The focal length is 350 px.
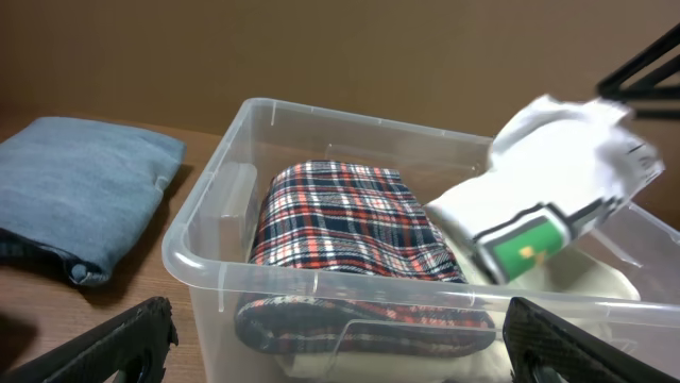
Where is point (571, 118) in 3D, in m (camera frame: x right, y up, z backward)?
(0.204, 0.066, -0.305)

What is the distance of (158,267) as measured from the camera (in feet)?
1.04

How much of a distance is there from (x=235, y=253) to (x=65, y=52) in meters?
0.50

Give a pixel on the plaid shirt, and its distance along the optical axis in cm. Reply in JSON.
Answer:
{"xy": [340, 230], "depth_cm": 27.3}

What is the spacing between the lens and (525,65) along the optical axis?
0.56 m

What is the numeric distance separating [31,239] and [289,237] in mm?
198

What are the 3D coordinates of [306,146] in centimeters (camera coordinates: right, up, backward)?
(-4.2, 5.4, -40.3)

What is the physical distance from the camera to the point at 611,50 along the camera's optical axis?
550 millimetres

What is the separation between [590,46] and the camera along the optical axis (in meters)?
0.55

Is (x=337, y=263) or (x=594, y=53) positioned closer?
(x=337, y=263)

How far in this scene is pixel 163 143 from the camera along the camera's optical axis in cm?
44.0

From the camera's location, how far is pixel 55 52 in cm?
51.7

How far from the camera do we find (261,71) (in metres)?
0.55

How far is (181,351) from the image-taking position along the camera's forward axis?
0.25m

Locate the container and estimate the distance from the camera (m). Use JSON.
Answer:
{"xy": [213, 279], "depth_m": 0.159}

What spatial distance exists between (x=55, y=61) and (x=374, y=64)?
0.49 meters

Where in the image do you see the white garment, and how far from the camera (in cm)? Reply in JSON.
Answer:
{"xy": [553, 182], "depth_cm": 29.1}

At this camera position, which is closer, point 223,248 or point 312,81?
point 223,248

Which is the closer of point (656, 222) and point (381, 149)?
point (656, 222)

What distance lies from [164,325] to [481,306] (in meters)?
0.15
